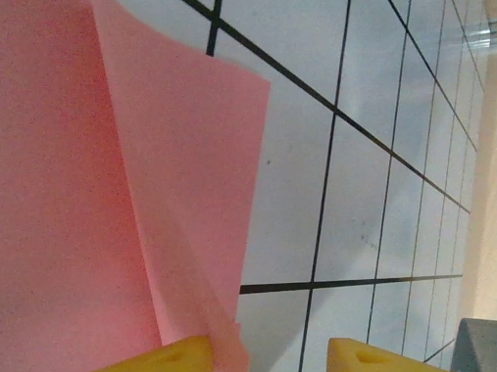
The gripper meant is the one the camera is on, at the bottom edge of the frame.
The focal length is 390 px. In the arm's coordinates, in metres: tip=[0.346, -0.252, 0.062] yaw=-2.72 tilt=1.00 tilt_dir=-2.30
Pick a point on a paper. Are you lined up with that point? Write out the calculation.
Paper: at (93, 256)
Spot straight below the gripper: (189, 329)
Gap right in the image ≈ -0.013 m
Gap up in the image ≈ 0.020 m
Image right, in the arm's axes = (cos(yaw), sin(yaw)) = (cos(-2.72), sin(-2.72)) = (-0.912, -0.409)
Image up, in the arm's axes = (-sin(yaw), cos(yaw)) = (0.409, -0.912)
Move = gap right * image right + gap up * image up = -0.013 * (-0.912, -0.409) + 0.020 * (0.409, -0.912) = (0.020, -0.013) m
New position = tip + move = (0.346, -0.252) + (0.020, -0.013) = (0.366, -0.265) m
Length of the move = sqrt(0.020^2 + (-0.013)^2) = 0.024 m
Lined up (within 0.02 m)? 0.024 >= 0.02, so no
